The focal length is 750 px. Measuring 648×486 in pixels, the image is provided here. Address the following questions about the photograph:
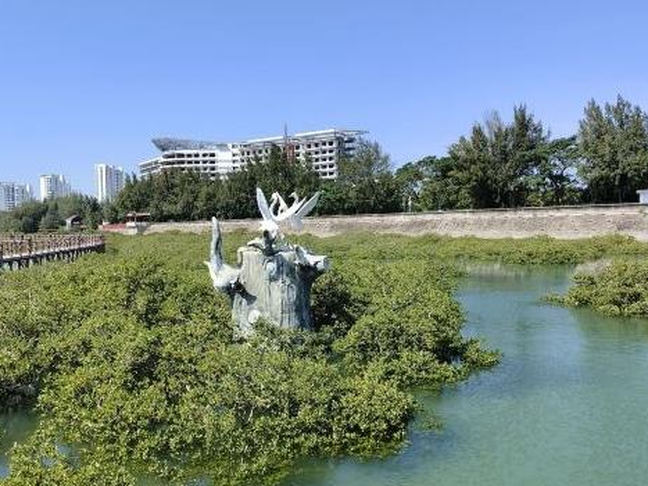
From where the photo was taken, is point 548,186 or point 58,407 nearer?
point 58,407

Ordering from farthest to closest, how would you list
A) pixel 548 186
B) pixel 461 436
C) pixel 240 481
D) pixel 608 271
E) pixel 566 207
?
pixel 548 186
pixel 566 207
pixel 608 271
pixel 461 436
pixel 240 481

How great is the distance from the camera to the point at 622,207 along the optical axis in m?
47.1

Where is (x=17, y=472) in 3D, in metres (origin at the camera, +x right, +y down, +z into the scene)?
(-3.41, 2.55, 8.24)

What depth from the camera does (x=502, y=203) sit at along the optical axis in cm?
6143

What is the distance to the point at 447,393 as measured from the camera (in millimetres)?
14549

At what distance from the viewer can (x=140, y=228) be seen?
247ft

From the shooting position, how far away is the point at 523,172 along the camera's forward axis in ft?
198

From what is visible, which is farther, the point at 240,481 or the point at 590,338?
the point at 590,338

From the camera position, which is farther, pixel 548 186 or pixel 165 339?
pixel 548 186

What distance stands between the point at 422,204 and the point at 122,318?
5790cm

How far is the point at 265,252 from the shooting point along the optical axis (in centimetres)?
1505

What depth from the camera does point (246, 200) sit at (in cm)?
7507

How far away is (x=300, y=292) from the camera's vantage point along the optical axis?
15696mm

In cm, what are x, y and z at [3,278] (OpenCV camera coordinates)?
(-987, 109, 2291)

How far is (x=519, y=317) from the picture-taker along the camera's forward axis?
23575mm

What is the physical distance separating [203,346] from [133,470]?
12.9 feet

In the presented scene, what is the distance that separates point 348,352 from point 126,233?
61041 millimetres

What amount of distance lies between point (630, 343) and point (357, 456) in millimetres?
11106

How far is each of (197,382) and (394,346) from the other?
4677 mm

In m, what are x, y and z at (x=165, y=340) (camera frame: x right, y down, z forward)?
(-2.93, 1.81, 13.78)

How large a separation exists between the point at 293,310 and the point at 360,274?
770 centimetres

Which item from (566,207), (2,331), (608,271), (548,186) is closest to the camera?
(2,331)
